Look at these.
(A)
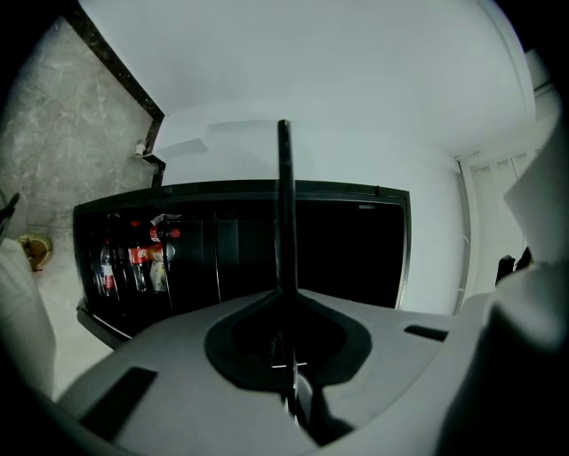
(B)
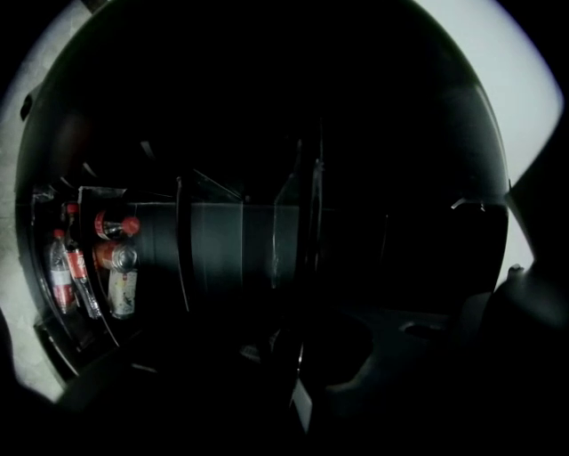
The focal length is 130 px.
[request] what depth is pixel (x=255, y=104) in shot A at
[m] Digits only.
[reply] 0.544
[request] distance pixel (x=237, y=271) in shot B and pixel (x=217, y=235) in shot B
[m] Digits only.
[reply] 0.097
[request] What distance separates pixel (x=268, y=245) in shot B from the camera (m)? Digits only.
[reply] 0.309
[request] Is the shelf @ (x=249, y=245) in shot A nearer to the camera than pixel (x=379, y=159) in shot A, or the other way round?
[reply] shelf @ (x=249, y=245) in shot A
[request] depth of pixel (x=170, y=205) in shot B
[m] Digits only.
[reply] 0.261
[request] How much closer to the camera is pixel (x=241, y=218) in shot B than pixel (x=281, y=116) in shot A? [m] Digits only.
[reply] 0.275
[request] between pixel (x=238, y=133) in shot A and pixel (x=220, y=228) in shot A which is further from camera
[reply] pixel (x=238, y=133) in shot A
